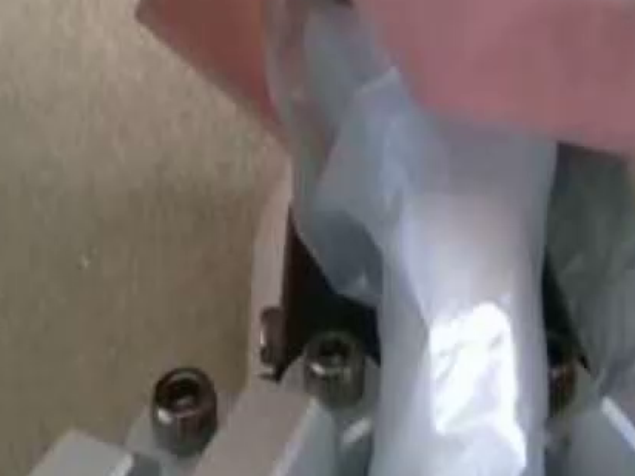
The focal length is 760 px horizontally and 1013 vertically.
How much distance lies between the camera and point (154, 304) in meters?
0.358

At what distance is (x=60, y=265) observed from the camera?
0.350m

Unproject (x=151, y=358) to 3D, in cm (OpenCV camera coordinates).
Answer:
(-7.6, 4.0, 35.4)

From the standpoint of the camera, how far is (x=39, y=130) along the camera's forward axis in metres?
0.356

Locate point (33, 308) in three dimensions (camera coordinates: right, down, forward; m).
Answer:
(-0.127, 0.023, 0.344)

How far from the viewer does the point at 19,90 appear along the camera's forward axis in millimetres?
356

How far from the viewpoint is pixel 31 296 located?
0.344 meters

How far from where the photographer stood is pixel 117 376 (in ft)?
1.144

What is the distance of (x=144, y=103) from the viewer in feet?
1.215

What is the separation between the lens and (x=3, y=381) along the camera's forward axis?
0.337 meters

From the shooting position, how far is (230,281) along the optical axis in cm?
36.9

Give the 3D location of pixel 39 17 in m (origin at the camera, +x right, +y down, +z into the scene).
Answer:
(-0.134, -0.080, 0.363)
